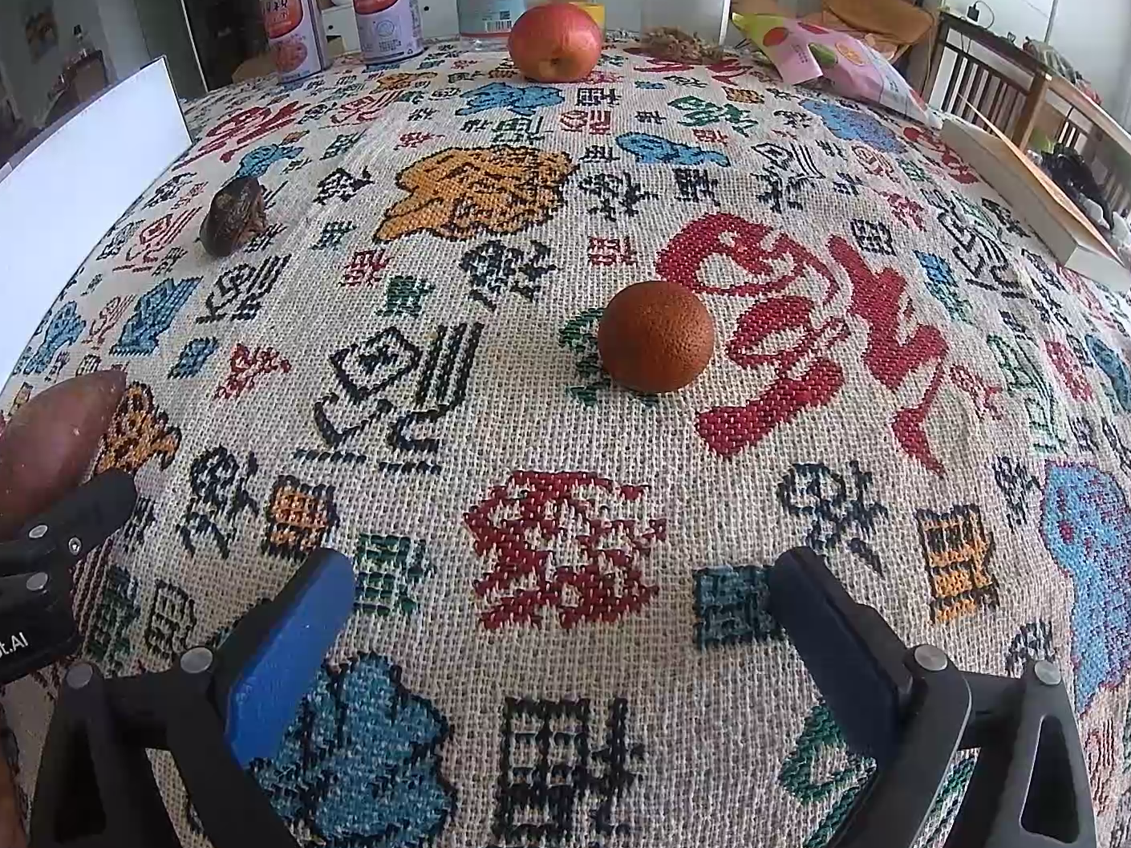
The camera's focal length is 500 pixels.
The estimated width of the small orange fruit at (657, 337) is 3 cm.
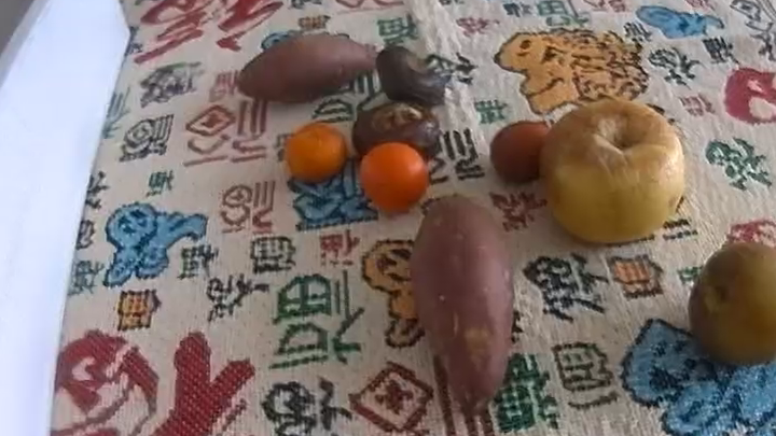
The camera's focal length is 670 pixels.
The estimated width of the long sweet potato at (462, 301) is 4 cm.
